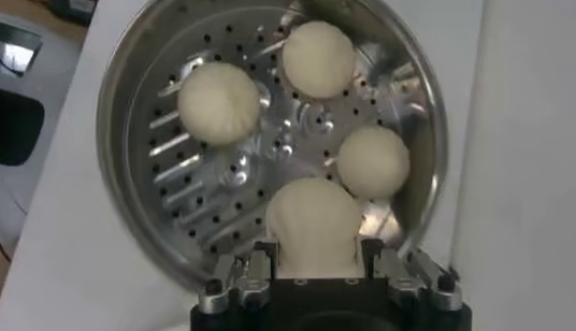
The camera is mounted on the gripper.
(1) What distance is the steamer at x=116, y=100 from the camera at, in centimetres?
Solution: 27.4 centimetres
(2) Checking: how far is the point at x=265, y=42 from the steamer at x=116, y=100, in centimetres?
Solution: 15.9 centimetres
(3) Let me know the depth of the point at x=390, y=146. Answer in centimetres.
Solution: 33.9 centimetres
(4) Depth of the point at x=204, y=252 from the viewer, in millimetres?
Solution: 326 millimetres
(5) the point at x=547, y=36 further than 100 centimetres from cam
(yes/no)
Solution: no
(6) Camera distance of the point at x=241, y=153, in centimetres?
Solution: 34.7 centimetres
